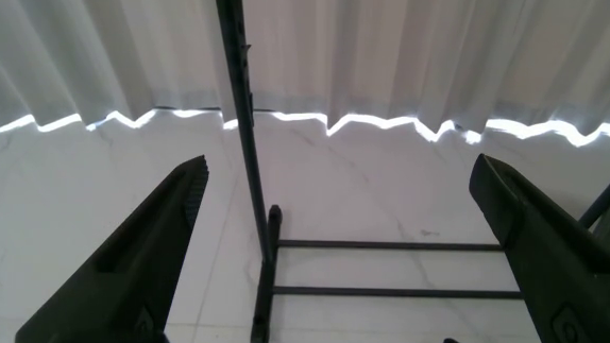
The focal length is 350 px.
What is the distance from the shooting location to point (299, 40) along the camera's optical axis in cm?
120.9

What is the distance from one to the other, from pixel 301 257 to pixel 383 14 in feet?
2.73

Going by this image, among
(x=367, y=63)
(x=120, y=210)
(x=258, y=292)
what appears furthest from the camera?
(x=367, y=63)

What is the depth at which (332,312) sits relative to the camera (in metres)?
0.83

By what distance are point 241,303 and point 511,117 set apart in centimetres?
124.6

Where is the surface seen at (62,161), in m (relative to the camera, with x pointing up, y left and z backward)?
(0.034, 0.867, -1.229)

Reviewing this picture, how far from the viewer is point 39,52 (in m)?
1.21

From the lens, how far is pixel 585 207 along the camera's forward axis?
1080 mm

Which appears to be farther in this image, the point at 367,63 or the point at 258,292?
the point at 367,63

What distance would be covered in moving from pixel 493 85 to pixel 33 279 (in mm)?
1544

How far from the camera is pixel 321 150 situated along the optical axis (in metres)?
1.28

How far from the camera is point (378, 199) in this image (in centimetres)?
110.5

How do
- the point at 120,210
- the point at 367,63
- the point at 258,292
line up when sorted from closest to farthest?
the point at 258,292 < the point at 120,210 < the point at 367,63

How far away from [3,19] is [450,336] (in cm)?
163.5

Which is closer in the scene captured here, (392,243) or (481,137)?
(392,243)

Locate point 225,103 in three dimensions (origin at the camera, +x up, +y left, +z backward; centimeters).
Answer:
(26.2, 30.2, -132.8)

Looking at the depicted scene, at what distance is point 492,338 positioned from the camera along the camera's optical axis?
2.565 ft

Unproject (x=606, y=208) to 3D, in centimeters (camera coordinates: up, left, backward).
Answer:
(-7.7, -62.4, -68.3)

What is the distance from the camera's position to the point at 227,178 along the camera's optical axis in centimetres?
117.4

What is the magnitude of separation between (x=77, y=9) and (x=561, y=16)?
157.8 cm

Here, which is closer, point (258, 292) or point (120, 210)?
point (258, 292)

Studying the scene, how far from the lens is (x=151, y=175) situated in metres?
1.18

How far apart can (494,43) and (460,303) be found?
86.0 cm
